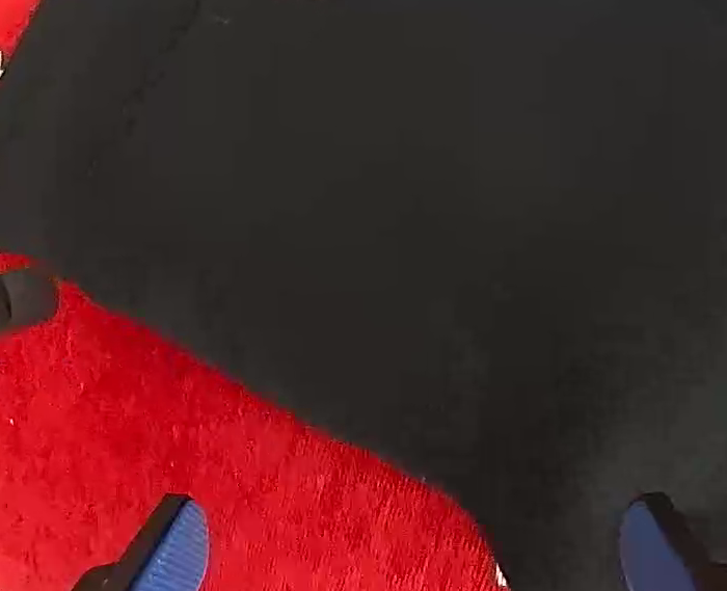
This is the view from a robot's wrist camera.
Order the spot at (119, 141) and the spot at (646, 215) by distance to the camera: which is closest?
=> the spot at (646, 215)
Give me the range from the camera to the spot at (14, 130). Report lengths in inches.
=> approx. 9.7 inches
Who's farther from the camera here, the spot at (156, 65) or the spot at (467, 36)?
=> the spot at (156, 65)
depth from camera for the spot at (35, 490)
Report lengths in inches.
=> approx. 10.7 inches
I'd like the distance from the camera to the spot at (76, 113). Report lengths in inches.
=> approx. 9.2 inches
